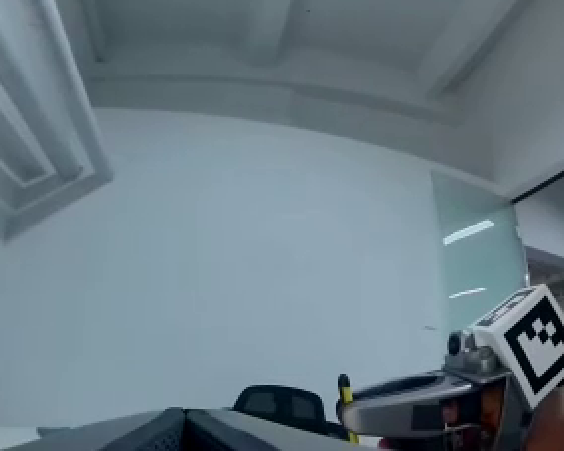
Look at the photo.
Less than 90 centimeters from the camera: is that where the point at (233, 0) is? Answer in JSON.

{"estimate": false}

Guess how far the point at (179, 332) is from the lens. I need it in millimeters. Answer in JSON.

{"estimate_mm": 1246}

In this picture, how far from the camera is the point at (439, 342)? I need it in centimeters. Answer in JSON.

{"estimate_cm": 168.5}

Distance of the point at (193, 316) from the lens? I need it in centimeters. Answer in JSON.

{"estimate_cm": 129.7}

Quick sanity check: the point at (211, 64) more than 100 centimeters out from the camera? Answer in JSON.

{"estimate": true}

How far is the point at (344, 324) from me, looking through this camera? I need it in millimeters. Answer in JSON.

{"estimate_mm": 1532}

